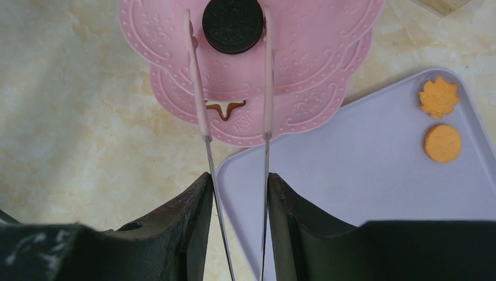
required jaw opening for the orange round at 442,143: 4 centimetres
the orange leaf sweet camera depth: 28 centimetres
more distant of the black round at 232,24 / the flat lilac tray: The flat lilac tray
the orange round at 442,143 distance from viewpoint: 29 centimetres
